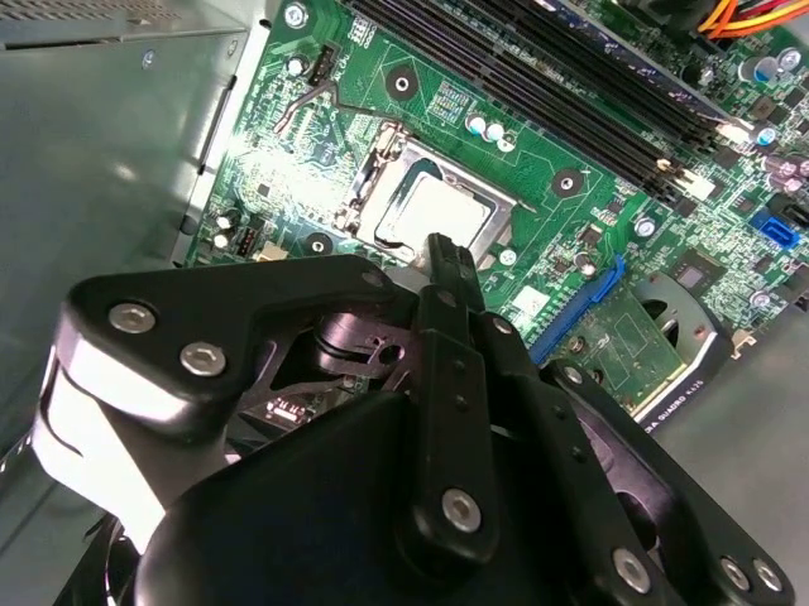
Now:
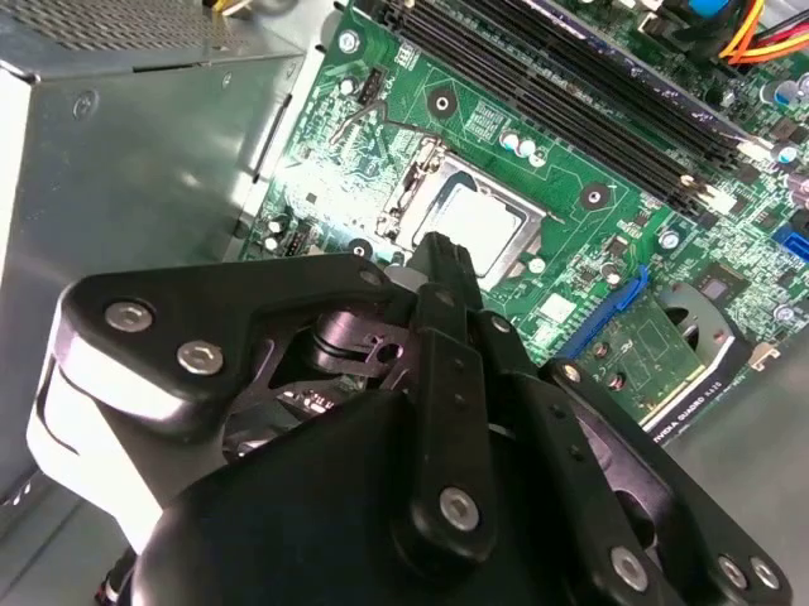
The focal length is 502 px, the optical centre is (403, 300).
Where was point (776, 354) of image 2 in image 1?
[752, 341]
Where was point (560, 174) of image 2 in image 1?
[531, 160]
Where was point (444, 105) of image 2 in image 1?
[404, 86]
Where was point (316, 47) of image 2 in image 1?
[260, 22]
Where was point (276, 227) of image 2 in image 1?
[225, 223]
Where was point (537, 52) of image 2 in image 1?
[504, 26]
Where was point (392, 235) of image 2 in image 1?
[353, 228]
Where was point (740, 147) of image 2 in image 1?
[719, 128]
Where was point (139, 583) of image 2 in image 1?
on the gripper
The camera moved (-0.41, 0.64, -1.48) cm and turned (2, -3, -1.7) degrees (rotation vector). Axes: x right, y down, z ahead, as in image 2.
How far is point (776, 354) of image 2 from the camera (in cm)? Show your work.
Same point in image 1: (752, 341)
Lens distortion: small
Without the rotation = (752, 341) rotated by (-2, 3, 1.7) degrees = (792, 372)
Parallax in y = 372 - 354 = 18 px
Pixels from centre = 372 - 300 = 72 px
Depth = (focal length * move down - pixels from centre * move ahead) / parallax = (502 * 0.64 - 72 * (-1.48)) / 18 = (321.28 - (-106.56)) / 18 = 427.84 / 18 = 23.8 cm
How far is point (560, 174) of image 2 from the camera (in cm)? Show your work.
Same point in image 1: (531, 160)
Lens distortion: small
Without the rotation = (531, 160) rotated by (-2, 3, 1.7) degrees = (562, 181)
Parallax in y = 181 - 174 = 7 px, too small to triangulate
Depth by eye ~ 21.0 cm
